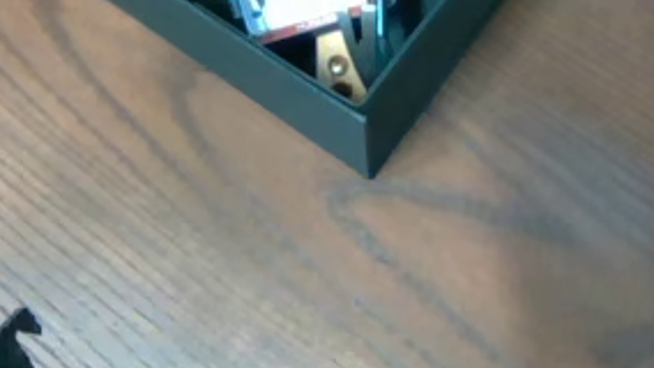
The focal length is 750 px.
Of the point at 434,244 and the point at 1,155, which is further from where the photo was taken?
the point at 1,155

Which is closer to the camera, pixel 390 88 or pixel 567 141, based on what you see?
pixel 390 88

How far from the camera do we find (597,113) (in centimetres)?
34.5

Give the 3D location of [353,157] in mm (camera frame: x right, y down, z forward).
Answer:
(12, -12, 328)

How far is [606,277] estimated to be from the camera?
0.325 m

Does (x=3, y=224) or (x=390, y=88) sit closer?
(x=390, y=88)

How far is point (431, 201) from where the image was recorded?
13.38 inches

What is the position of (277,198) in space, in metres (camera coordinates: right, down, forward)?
(-0.022, 0.006, 0.345)

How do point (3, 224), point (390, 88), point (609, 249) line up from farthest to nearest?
point (3, 224) > point (609, 249) > point (390, 88)

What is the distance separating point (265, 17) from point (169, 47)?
0.059 m

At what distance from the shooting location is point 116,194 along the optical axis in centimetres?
35.0

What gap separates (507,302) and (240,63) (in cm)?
15.4

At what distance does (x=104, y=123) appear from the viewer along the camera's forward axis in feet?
1.183

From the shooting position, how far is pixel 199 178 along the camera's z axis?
35.0 cm

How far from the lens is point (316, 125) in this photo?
32.0 centimetres

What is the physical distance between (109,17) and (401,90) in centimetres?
16.4

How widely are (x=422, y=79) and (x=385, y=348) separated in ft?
0.381

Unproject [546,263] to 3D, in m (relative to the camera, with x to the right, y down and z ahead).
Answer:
(0.098, 0.035, 0.328)

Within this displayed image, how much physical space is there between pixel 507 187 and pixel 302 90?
112 millimetres

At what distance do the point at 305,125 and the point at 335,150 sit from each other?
19 millimetres

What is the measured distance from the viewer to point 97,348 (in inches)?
13.06

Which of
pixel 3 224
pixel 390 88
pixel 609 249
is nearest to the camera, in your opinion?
pixel 390 88

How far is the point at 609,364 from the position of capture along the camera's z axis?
0.315m
